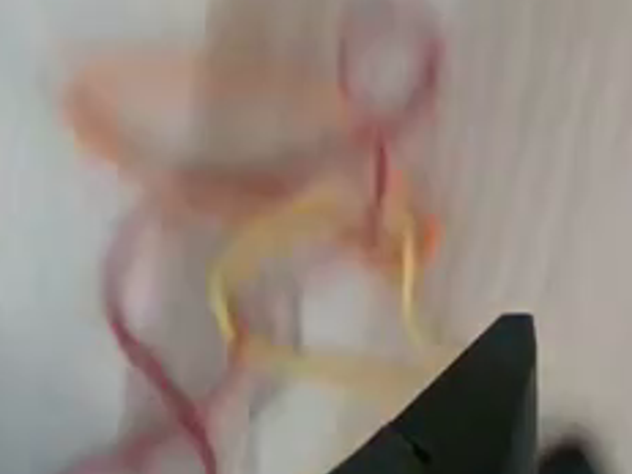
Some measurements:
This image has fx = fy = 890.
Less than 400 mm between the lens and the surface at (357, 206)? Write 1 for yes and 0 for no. 1
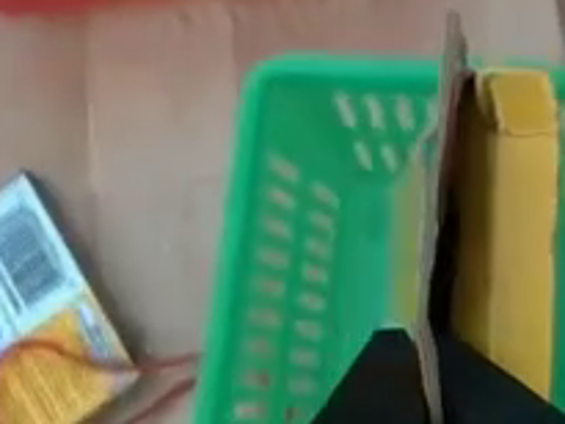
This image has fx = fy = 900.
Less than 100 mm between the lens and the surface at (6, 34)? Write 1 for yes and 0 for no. 0
